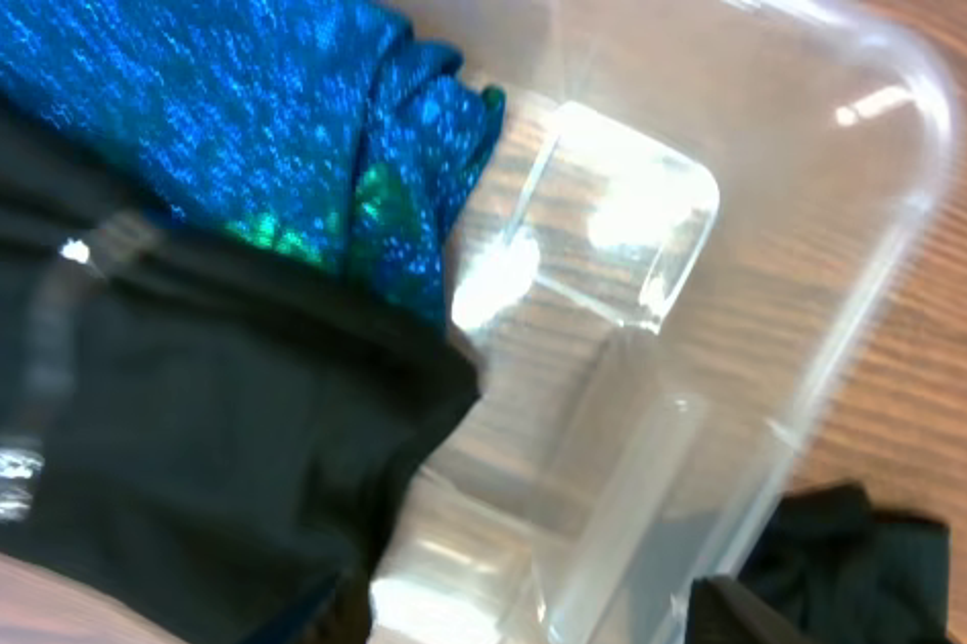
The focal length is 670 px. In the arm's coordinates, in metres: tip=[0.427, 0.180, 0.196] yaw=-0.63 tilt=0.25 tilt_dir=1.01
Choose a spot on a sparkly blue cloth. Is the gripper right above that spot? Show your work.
Sparkly blue cloth: pixel (301, 129)
Spot straight below the gripper: (535, 363)
Offset right in the image ≈ -0.079 m
Offset up in the image ≈ 0.088 m
Image right, in the arm's axes = (cos(yaw), sin(yaw)) = (cos(-0.63), sin(-0.63)) = (0.808, -0.589)
Image up, in the arm's axes = (-sin(yaw), cos(yaw)) = (0.589, 0.808)
Move = offset right × image right + offset up × image up = -0.079 × (0.808, -0.589) + 0.088 × (0.589, 0.808) = (-0.012, 0.118) m
Target = tip + move = (0.427, 0.180) + (-0.012, 0.118) = (0.415, 0.298) m
Length of the move = √((-0.012)² + 0.118²) = 0.119 m
Lined up (within 0.02 m)? 0.119 ≥ 0.02, so no
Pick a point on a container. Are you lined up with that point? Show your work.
Container: pixel (710, 195)
Spot straight below the gripper: (535, 363)
Offset right in the image ≈ 0.072 m
Offset up in the image ≈ 0.072 m
Image right, in the arm's axes = (cos(yaw), sin(yaw)) = (cos(-0.63), sin(-0.63)) = (0.808, -0.589)
Image up, in the arm's axes = (-sin(yaw), cos(yaw)) = (0.589, 0.808)
Move = offset right × image right + offset up × image up = 0.072 × (0.808, -0.589) + 0.072 × (0.589, 0.808) = (0.101, 0.016) m
Target = tip + move = (0.427, 0.180) + (0.101, 0.016) = (0.528, 0.196) m
Length of the move = √(0.101² + 0.016²) = 0.102 m
Lined up (within 0.02 m)? 0.102 ≥ 0.02, so no
